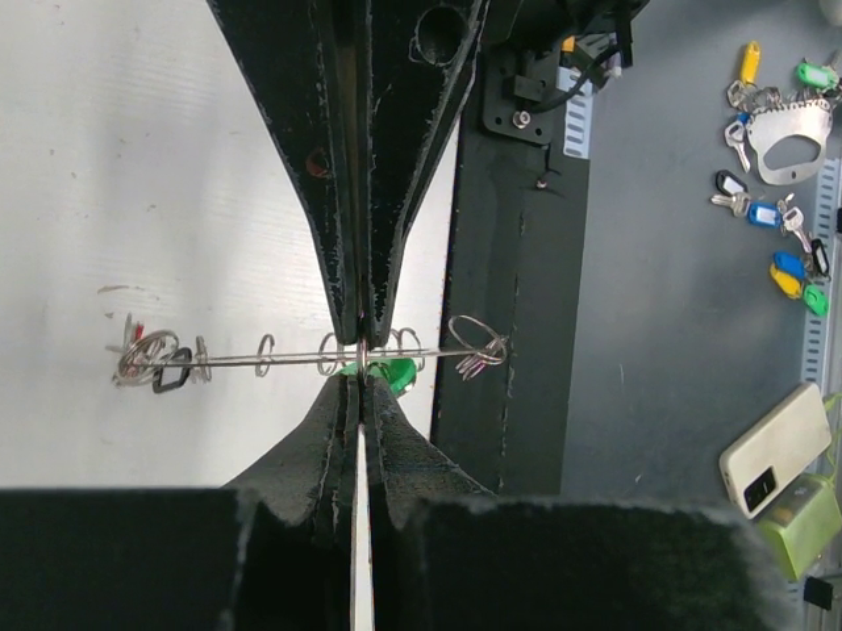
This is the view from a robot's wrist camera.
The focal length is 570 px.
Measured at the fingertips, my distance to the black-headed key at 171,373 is 248 mm.
